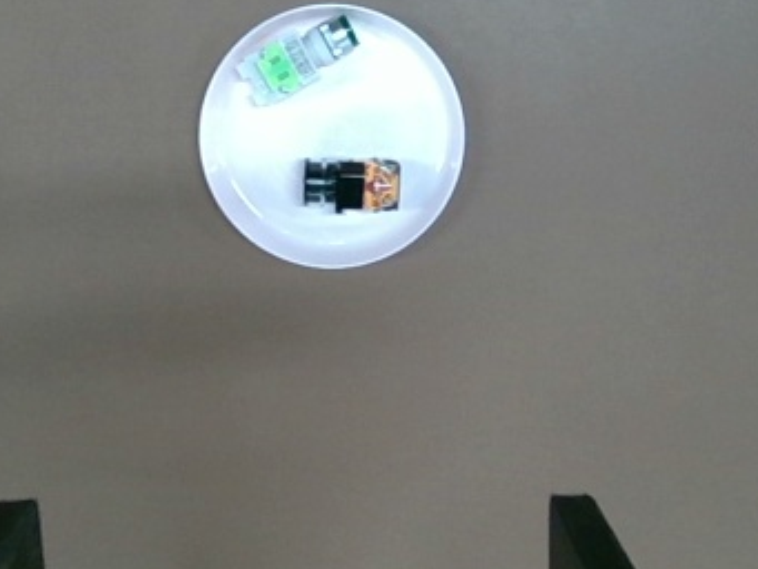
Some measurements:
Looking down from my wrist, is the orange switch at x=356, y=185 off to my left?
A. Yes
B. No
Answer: B
